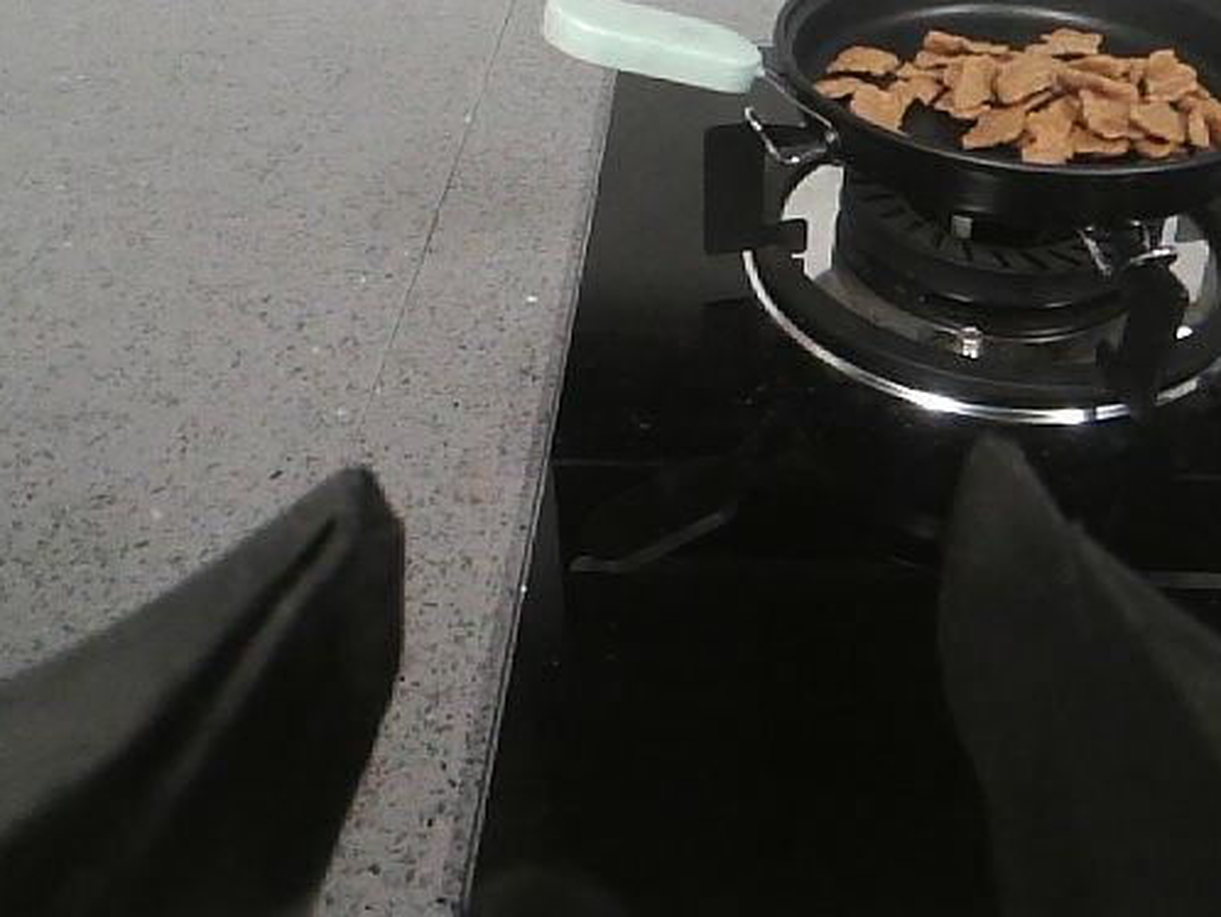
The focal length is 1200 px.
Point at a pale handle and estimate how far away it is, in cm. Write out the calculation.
Location: (609, 30)
Edges: (545, 16), (761, 70)
Apparent size = sqrt((761 - 545)^2 + (70 - 16)^2) = 223 px
Physical size ≈ 6.3 cm
Distance from the camera = focal length * physical size / apparent size = 1200 * 6.3 / 223 = 33.9 cm
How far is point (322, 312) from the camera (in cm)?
42.1
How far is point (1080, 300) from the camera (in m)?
0.383
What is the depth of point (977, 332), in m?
0.386
